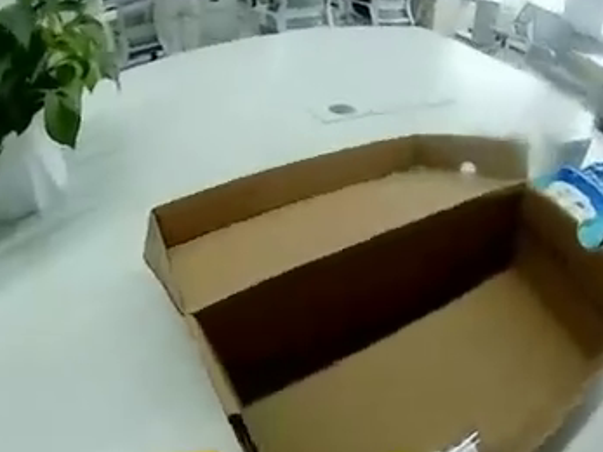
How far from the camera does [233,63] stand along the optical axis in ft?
2.552

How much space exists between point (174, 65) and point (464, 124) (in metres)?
0.678

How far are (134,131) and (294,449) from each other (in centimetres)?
53.8

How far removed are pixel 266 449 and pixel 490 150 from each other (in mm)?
322

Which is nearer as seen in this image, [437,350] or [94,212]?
[437,350]

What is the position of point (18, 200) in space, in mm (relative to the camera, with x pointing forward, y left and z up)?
(392, 384, 53)

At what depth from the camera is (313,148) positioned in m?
0.476

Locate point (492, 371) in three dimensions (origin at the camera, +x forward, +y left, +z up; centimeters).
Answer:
(24.1, -15.0, -10.8)

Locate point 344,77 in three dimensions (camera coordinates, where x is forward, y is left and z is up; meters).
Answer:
(0.679, -0.083, 0.296)

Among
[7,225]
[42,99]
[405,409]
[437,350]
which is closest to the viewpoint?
[405,409]

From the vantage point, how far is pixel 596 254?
0.224m

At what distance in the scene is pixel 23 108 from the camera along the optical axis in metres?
0.320

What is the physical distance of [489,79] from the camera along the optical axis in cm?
75.0

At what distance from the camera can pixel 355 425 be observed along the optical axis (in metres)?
0.218

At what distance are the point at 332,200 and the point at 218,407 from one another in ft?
0.675

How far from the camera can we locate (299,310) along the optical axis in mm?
226

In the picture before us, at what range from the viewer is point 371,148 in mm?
389

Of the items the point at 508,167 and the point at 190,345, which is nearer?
the point at 190,345

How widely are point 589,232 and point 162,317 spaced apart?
1.440 ft

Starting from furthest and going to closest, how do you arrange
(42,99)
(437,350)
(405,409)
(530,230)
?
(42,99) → (530,230) → (437,350) → (405,409)

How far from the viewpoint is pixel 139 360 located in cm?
25.9

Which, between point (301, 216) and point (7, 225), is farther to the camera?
point (7, 225)

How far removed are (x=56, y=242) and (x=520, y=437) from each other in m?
0.503
